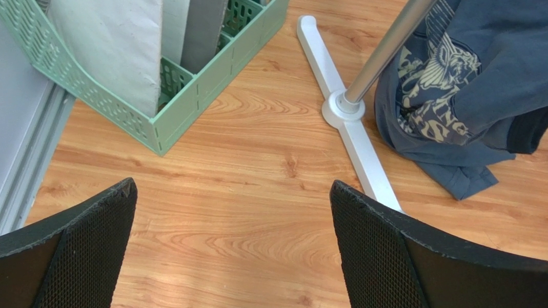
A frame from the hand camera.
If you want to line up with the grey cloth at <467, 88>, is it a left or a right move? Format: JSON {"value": "right"}
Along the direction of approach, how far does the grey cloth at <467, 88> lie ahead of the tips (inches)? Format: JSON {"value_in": 6.0}
